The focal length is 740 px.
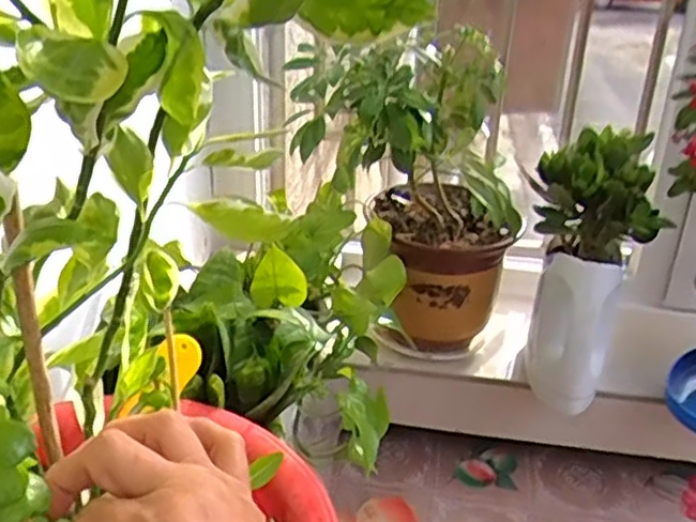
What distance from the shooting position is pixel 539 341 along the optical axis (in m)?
0.851

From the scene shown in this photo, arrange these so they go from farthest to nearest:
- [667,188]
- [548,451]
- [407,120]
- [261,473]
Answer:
[548,451]
[667,188]
[407,120]
[261,473]

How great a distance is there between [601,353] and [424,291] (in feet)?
0.683

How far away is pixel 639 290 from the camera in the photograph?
1.022 meters

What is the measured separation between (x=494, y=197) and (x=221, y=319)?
0.346 m

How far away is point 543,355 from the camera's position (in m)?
0.848

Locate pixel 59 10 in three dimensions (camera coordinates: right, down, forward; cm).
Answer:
(-11.8, -10.2, 30.1)

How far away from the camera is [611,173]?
30.99 inches

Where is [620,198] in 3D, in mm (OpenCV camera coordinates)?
(285, -65, 773)

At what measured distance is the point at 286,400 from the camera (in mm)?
553

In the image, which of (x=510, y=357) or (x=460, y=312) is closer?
(x=460, y=312)

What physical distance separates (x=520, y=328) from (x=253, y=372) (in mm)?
606

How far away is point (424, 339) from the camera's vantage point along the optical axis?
907 millimetres

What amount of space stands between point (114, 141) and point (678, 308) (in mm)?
925

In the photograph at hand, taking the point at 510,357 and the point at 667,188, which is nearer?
the point at 667,188

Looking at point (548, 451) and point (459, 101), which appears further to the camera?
point (548, 451)

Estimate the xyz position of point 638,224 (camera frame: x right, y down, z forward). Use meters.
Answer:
(0.299, -0.038, 0.760)

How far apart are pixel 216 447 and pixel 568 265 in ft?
1.769

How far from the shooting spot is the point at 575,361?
809 millimetres

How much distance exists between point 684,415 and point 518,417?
189 mm

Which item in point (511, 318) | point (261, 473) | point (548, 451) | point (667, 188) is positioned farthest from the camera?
point (511, 318)

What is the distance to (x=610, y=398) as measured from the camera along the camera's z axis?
884 mm

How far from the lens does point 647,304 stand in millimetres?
1046
